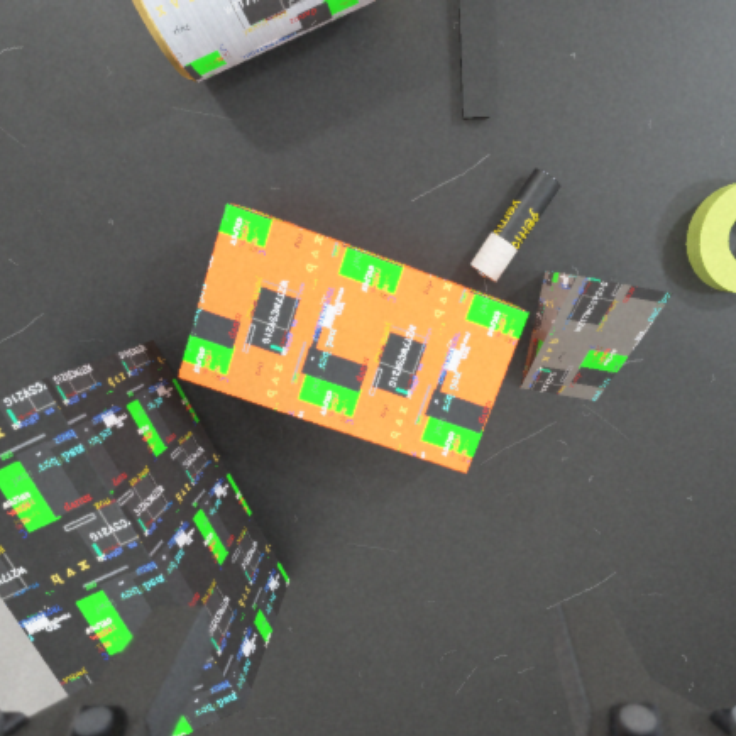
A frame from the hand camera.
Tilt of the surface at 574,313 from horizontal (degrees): 46°
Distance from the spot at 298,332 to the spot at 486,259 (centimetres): 11.6cm
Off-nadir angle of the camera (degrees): 10°
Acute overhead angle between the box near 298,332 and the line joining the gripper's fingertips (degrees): 20°
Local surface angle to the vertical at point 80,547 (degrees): 90°
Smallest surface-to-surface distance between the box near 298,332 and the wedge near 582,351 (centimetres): 1.5cm
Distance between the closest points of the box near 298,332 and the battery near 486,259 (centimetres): 0.9cm
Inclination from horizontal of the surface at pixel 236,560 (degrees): 90°
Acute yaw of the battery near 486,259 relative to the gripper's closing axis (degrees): 55°
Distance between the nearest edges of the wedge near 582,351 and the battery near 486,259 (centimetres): 2.3cm
